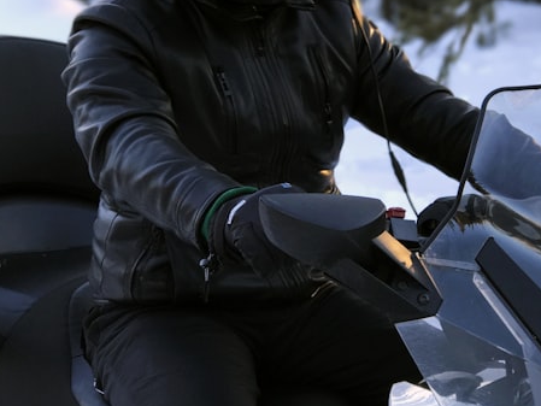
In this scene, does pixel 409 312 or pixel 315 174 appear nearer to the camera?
pixel 409 312

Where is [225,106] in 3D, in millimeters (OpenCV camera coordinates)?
(-89, -192, 2379)

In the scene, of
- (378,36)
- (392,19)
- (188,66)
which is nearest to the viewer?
(188,66)

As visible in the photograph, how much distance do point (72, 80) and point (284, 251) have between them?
0.83 meters

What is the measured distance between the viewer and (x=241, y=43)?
246cm

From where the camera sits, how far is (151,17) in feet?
7.83

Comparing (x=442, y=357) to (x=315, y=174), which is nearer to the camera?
(x=442, y=357)

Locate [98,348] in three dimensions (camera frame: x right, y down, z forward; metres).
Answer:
(-0.34, 0.29, 2.43)

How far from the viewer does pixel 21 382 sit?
259 centimetres

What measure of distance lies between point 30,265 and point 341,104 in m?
0.92

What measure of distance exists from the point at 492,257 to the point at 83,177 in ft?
5.25

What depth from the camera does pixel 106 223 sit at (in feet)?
7.98

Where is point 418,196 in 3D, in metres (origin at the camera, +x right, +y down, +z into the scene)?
(0.31, -0.01, 2.48)

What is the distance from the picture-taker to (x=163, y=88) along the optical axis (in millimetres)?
2371

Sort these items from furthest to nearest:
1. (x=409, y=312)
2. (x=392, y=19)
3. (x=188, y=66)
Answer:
(x=392, y=19) → (x=188, y=66) → (x=409, y=312)

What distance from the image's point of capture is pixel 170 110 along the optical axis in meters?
2.28

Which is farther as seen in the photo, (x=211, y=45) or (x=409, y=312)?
(x=211, y=45)

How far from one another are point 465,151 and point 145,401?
92cm

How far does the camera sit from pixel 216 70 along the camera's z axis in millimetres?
2399

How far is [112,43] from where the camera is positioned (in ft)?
7.62

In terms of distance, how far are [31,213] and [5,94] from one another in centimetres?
32

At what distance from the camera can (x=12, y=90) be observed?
2978 mm

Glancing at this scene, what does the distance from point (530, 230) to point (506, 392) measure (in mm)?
239
